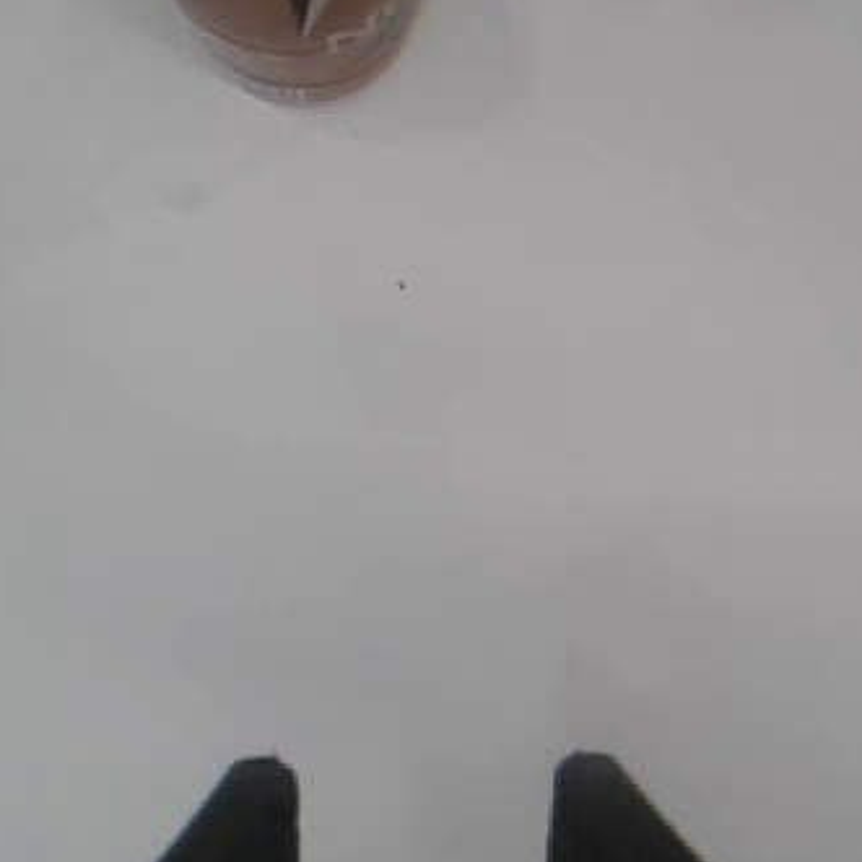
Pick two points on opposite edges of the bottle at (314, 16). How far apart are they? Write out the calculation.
Real size: about 5.1 cm
Endpoints: (190, 16), (411, 16)
Apparent size = 411 - 190 = 221 px
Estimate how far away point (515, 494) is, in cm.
34.8
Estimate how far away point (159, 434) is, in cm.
34.6
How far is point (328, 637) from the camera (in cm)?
35.4
